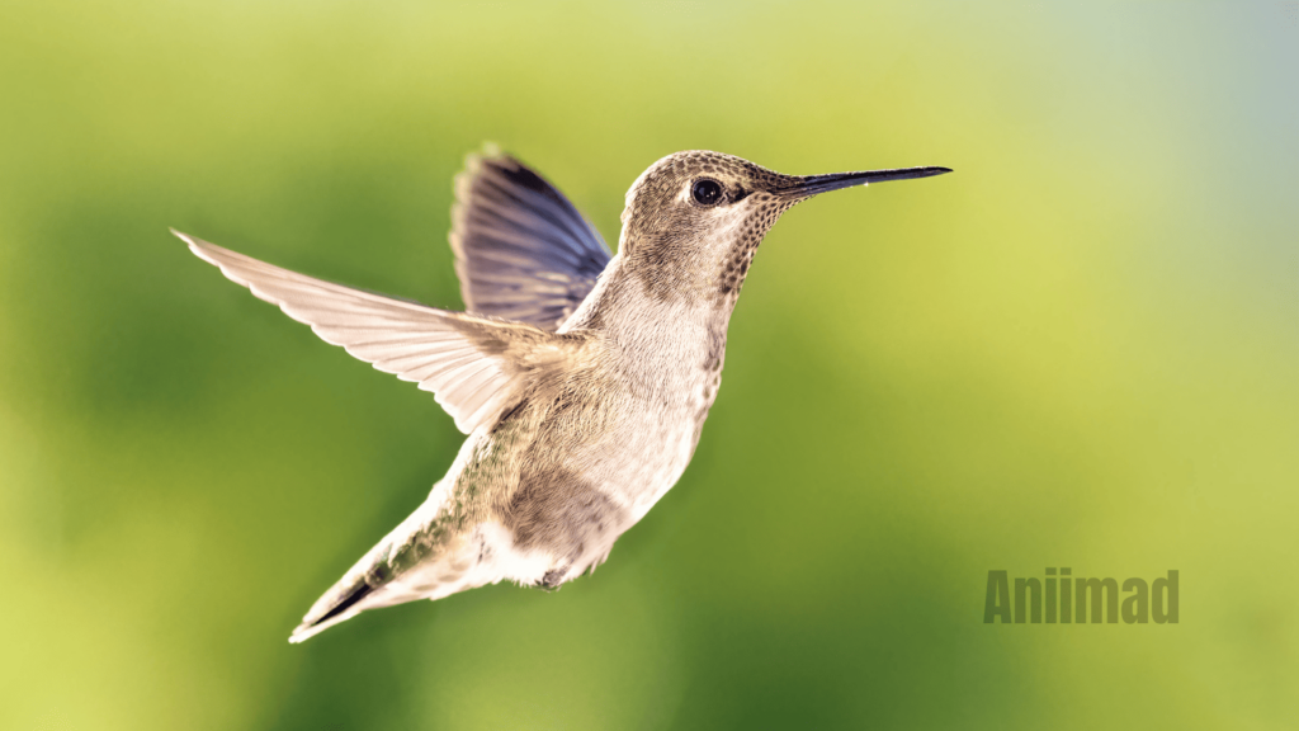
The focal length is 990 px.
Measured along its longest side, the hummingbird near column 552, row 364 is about 9.5cm.
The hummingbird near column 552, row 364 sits 11.5cm from the camera.
